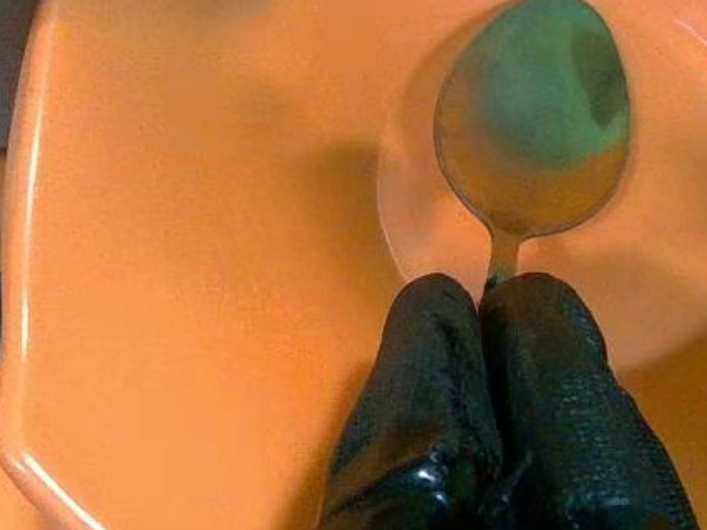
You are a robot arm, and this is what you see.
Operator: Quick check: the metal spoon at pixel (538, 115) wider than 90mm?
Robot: no
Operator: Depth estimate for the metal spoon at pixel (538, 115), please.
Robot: 13.5cm
